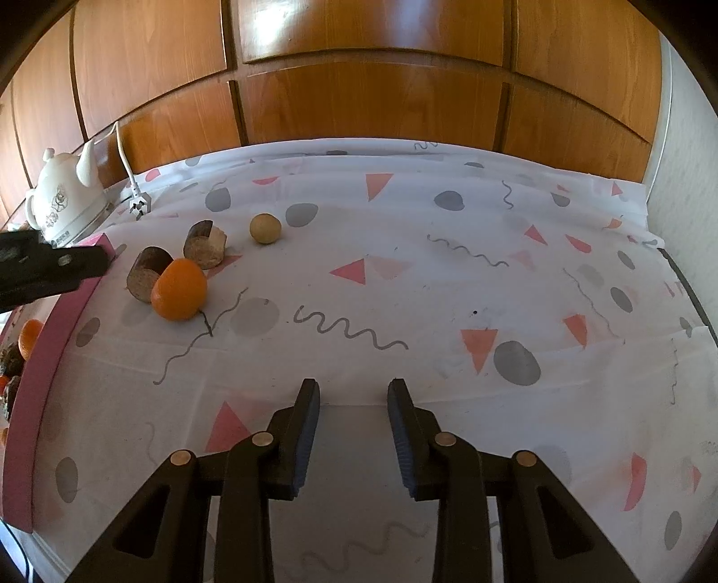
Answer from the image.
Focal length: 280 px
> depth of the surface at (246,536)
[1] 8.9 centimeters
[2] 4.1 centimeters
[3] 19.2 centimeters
[2] 4.1 centimeters
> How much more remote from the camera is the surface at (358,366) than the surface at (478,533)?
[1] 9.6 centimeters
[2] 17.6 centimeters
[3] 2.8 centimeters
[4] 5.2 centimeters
[1] 9.6 centimeters
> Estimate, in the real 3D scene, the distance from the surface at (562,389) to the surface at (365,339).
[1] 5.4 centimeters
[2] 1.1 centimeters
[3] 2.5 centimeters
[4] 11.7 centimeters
[4] 11.7 centimeters
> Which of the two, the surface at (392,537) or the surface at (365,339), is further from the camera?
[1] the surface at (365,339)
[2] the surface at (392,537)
[1] the surface at (365,339)
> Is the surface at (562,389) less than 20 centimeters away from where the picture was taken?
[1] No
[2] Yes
[2] Yes
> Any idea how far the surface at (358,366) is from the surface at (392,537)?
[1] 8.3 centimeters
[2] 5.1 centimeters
[1] 8.3 centimeters
